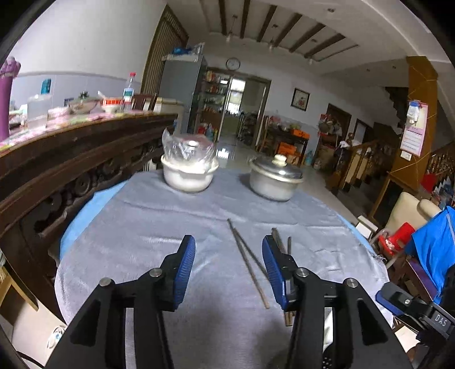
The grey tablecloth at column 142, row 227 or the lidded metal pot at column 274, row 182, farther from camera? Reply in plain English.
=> the lidded metal pot
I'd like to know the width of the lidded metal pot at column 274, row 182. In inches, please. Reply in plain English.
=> About 7.7 inches.
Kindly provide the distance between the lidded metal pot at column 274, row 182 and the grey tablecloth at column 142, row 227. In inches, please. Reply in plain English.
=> About 16.4 inches apart.
